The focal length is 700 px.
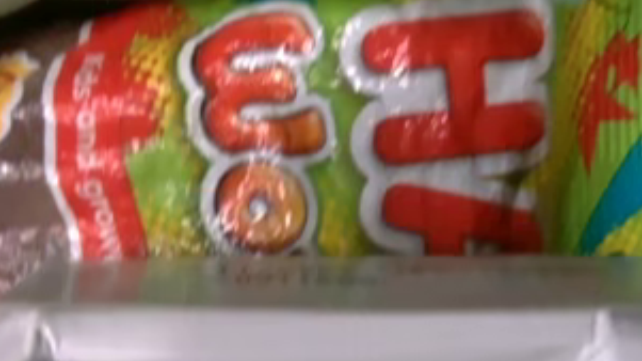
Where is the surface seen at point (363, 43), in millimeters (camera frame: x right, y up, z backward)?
(5, 16, -82)

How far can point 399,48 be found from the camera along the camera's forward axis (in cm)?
8.2

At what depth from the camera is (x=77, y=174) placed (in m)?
0.086

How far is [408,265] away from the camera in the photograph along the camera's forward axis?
0.257ft

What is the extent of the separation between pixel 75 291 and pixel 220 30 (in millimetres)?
35

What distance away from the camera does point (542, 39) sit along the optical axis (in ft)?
0.277

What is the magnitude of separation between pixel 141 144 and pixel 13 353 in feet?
0.100

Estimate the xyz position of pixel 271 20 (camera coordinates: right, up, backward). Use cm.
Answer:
(-0.6, 1.9, -8.4)

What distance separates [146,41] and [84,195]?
0.020 metres

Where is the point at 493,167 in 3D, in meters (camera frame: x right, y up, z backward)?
(0.021, 0.002, -0.084)

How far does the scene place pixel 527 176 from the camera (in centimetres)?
8.6

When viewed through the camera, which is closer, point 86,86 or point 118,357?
point 118,357

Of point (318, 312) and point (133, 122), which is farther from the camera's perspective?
point (133, 122)

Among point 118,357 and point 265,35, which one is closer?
point 118,357

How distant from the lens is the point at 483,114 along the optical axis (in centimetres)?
8.3

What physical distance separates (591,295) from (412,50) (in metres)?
0.035

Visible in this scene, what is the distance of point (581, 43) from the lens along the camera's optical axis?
9.2 cm

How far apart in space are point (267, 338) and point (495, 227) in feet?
0.123

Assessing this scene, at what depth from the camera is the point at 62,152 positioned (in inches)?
3.41

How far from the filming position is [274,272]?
75mm

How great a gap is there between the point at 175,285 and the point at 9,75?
0.039 m
